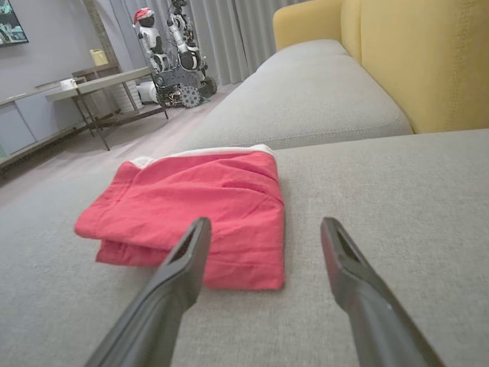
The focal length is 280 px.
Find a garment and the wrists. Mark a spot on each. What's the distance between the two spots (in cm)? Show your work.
Garment: at (199, 203), depth ≈ 23.9 cm
Wrists: at (160, 328), depth ≈ 6.7 cm
Gap in the image plane ≈ 4.2 cm
Depth gap = 23.9 - 6.7 = 17.2 cm
Straight-line distance = √(gap in the image plane² + depth gap²) = √(4.2² + 17.2²) = 17.7 cm
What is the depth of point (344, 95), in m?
0.687
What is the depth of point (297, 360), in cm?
16.0
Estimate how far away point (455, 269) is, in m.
0.185
